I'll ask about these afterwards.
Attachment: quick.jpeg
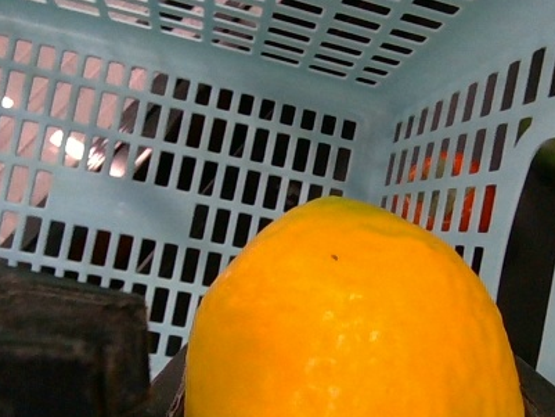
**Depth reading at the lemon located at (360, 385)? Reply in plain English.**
6.4cm from the camera.

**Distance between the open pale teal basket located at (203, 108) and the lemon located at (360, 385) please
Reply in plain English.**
~29.4cm

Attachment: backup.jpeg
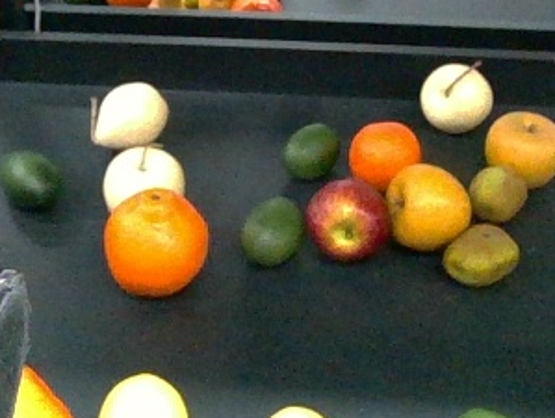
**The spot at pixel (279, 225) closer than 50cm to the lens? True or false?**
false

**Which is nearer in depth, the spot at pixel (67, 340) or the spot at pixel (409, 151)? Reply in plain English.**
The spot at pixel (67, 340) is closer.

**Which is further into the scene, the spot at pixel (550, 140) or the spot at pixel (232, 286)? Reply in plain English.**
That's the spot at pixel (550, 140).

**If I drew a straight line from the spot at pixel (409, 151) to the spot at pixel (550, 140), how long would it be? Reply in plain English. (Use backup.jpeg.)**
Somewhere around 16.4cm.

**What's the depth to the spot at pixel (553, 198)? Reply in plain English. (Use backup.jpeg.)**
Close to 83.9cm.

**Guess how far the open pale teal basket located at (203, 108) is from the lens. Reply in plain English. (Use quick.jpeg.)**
I'd say 34.1cm.

